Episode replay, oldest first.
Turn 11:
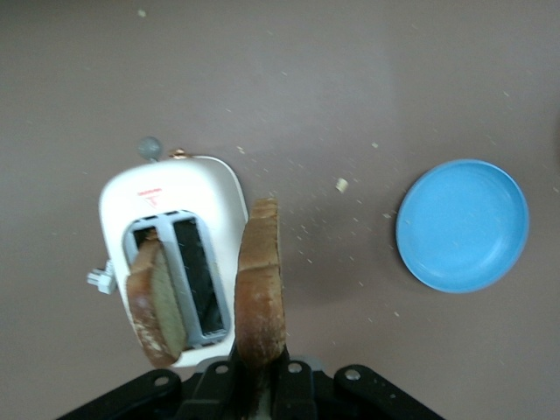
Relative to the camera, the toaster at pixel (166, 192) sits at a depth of 332mm.
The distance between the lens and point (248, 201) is 499mm.
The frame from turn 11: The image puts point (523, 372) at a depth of 562mm.
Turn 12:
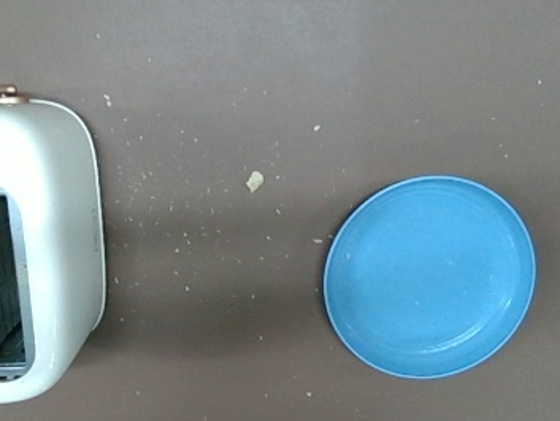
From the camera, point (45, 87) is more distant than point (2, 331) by 94mm.
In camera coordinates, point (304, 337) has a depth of 618mm.
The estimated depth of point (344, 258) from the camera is 599mm.
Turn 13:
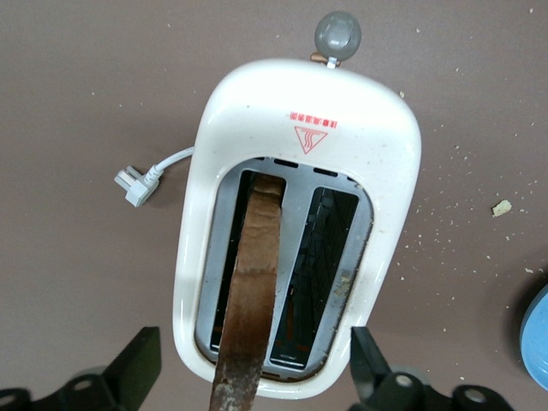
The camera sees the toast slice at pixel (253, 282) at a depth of 139mm.
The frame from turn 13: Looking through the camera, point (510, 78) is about 300mm away.
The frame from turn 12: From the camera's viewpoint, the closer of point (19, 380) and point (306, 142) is point (19, 380).
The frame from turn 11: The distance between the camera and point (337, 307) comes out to 532mm.
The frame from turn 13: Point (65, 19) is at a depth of 309mm.
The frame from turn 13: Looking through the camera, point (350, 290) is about 201mm away.
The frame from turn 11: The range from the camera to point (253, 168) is 492mm.
